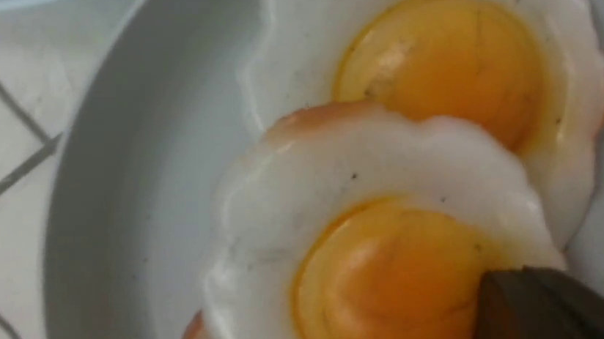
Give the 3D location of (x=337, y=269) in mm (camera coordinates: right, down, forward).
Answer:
(6, 18, 119)

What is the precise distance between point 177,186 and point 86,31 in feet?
0.130

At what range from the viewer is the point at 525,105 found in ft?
0.423

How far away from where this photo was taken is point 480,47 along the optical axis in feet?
0.413

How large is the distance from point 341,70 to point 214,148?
0.107 ft

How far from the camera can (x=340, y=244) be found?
0.391 ft

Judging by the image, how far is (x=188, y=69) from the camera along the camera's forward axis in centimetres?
13.6

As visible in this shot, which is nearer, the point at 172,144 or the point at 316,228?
the point at 316,228

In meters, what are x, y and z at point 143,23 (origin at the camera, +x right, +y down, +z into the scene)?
(-0.030, -0.028, 0.124)

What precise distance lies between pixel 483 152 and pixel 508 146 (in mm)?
12

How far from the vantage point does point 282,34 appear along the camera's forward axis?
0.425ft

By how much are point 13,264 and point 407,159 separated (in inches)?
3.88

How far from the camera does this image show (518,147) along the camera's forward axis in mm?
132

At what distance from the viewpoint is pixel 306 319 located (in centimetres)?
12.3

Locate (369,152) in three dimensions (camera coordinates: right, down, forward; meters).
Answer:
(0.012, -0.003, 0.118)

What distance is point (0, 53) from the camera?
0.147 m

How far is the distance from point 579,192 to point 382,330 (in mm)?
51

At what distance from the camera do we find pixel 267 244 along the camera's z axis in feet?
0.394

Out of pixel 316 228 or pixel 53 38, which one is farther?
pixel 53 38

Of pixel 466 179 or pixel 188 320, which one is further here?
pixel 188 320
